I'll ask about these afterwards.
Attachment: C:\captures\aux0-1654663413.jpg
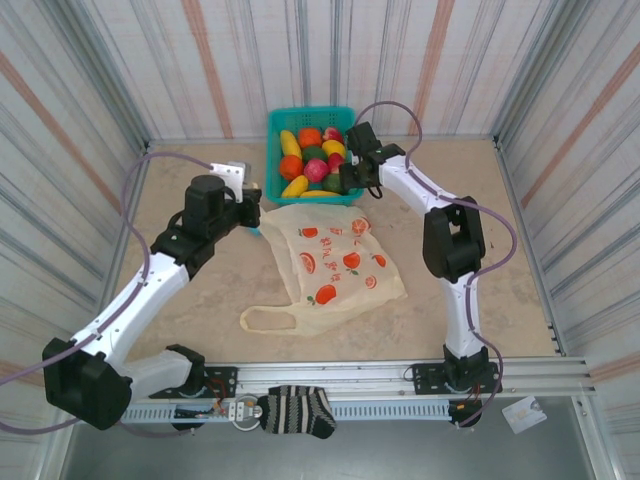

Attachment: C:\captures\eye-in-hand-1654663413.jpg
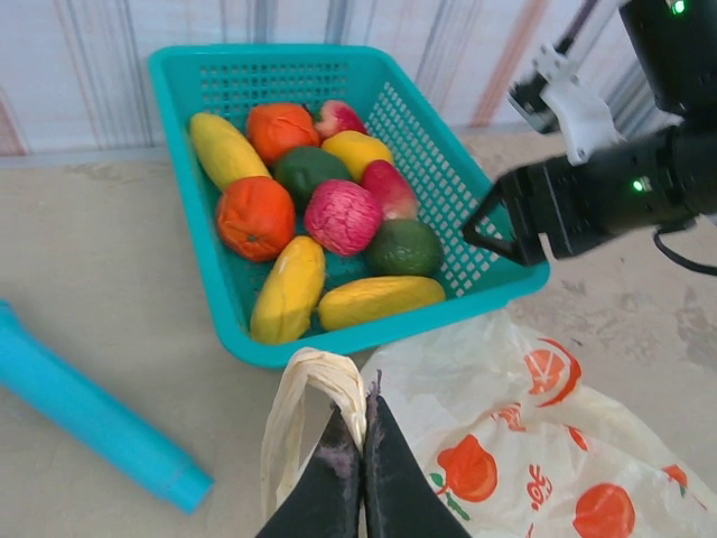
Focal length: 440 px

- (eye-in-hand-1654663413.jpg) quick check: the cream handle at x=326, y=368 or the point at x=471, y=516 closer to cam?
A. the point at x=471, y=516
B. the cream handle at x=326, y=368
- B.
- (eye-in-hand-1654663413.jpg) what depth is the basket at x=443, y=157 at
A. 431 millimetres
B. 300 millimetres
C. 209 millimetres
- A.
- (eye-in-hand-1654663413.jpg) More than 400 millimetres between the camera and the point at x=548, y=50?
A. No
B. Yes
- A.
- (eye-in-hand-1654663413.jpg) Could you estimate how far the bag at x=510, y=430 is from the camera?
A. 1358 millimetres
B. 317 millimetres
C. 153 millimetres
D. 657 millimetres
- B.
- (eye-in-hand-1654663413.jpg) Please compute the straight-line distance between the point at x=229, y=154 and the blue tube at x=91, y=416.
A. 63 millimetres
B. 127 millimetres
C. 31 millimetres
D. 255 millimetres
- D.
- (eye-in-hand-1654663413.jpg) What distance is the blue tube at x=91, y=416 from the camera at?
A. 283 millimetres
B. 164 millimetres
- A.
